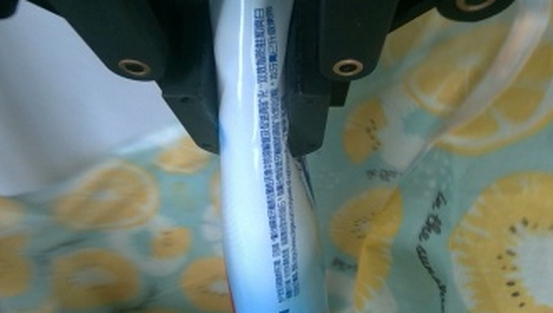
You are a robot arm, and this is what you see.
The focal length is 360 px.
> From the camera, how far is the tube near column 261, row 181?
In this image, the depth of the tube near column 261, row 181 is roughly 84 mm.
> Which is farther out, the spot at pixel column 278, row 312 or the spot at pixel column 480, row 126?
For the spot at pixel column 278, row 312 versus the spot at pixel column 480, row 126, the deeper object is the spot at pixel column 480, row 126.
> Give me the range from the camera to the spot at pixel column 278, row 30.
From the viewpoint of this photo, the spot at pixel column 278, row 30 is 77 mm away.
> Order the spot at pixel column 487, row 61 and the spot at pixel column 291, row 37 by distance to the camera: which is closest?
Comparing the spot at pixel column 487, row 61 and the spot at pixel column 291, row 37, the smaller distance from the camera belongs to the spot at pixel column 291, row 37.
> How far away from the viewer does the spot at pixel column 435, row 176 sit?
Seen from the camera, the spot at pixel column 435, row 176 lies at a depth of 161 mm.
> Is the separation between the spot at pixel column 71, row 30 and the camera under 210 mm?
Yep
